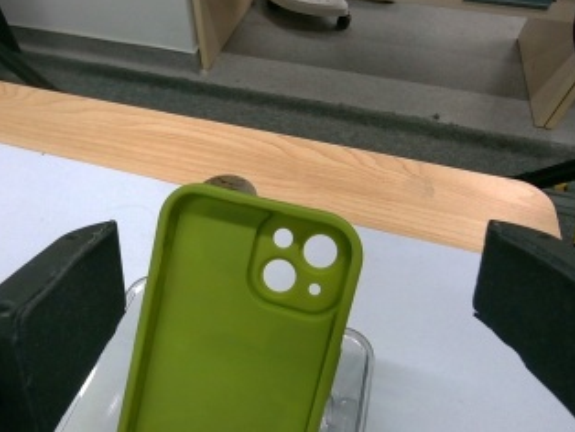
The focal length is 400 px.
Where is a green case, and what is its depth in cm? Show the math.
Pixel: (237, 346)
Edges: (144, 304), (339, 344)
Apparent size = √((339 - 144)² + (344 - 304)²) = 199 px
Real size ≈ 7.6 cm
Distance from the camera = focal length · real size / apparent size = 400 · 7.6 / 199 = 15.3 cm
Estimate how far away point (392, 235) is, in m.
0.267
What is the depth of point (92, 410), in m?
0.200
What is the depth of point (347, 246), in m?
0.144
